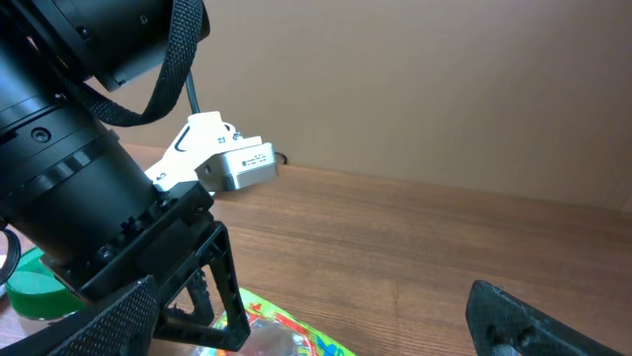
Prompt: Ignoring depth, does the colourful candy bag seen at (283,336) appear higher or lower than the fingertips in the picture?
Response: Lower

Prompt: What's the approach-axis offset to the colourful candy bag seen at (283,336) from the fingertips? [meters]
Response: Around 0.115 m

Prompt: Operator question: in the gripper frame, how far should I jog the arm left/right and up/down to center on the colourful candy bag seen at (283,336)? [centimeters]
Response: Left: 2.5 cm, down: 16.1 cm

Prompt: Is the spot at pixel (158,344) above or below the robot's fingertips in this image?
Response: Below

